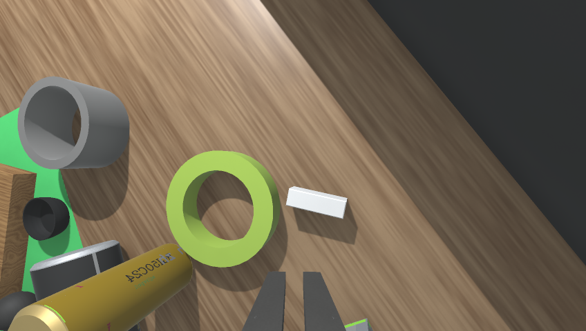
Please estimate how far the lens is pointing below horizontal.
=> 77 deg
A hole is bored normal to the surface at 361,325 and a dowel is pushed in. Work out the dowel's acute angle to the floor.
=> 0 deg
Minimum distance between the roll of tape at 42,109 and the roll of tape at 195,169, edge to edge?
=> 87mm
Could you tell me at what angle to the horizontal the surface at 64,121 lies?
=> 90 deg
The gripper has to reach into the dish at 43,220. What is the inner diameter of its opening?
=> 49mm
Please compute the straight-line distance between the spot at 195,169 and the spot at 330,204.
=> 136mm
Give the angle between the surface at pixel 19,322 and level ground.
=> 1 deg
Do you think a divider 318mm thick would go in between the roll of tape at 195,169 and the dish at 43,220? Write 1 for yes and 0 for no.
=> 0
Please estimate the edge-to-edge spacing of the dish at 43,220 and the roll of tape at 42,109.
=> 54mm
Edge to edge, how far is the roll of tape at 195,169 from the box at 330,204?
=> 12mm
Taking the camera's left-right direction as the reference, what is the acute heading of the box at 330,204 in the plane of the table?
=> 11 deg
